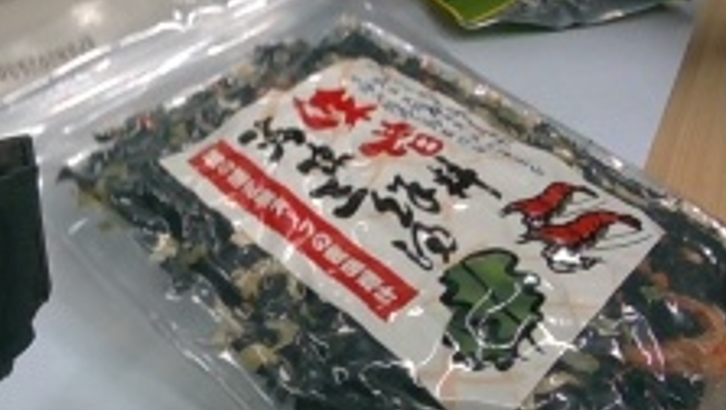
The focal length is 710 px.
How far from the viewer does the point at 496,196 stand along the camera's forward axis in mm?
213

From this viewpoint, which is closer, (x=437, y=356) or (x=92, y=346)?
(x=437, y=356)

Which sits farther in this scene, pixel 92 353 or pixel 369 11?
pixel 369 11

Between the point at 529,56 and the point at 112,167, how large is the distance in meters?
0.208

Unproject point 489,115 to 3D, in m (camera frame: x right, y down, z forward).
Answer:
(0.045, -0.032, 0.255)

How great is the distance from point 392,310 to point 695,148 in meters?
0.191

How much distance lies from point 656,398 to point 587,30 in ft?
0.804

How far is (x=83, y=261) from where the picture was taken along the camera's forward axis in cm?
21.3

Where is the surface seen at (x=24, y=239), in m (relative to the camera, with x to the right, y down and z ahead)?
(-0.039, 0.004, 0.079)

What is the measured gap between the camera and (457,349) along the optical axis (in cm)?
17.0

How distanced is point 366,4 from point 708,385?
25.4 cm

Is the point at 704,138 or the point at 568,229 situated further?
the point at 704,138

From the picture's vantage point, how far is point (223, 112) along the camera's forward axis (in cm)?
24.4

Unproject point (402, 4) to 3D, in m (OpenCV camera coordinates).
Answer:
(0.020, -0.107, 0.371)

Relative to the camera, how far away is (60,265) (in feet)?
0.689

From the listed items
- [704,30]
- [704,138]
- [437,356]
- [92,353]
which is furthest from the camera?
[704,30]

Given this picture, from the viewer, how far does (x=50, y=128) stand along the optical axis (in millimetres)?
259

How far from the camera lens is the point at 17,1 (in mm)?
241

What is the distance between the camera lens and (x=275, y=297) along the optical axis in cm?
18.0

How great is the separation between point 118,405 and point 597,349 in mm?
118

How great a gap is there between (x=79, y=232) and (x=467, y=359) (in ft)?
0.419

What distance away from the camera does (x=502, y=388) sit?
165 millimetres

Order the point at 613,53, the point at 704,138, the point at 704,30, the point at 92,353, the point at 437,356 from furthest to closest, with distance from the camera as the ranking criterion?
the point at 704,30 → the point at 613,53 → the point at 704,138 → the point at 92,353 → the point at 437,356
